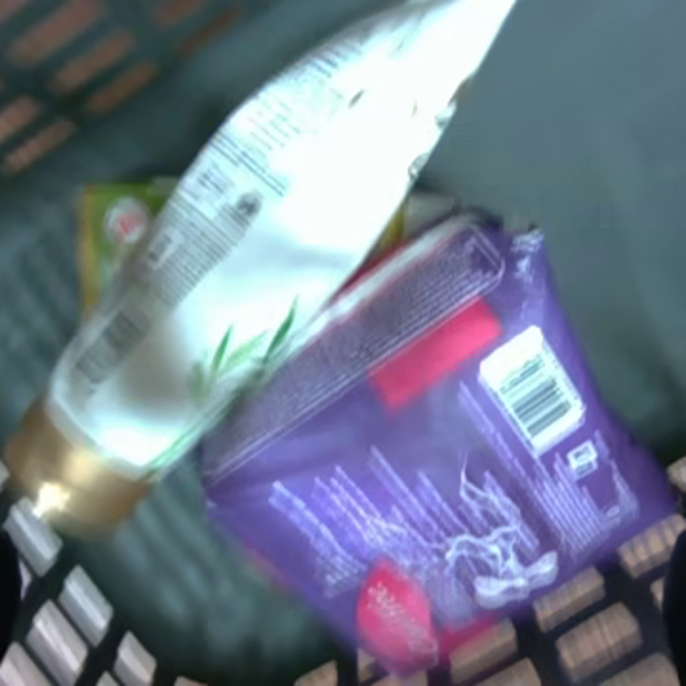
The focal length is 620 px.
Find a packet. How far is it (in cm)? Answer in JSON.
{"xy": [429, 477], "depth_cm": 18.3}
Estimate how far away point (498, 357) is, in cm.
17.2
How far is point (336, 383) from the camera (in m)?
0.181
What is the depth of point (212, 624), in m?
0.276
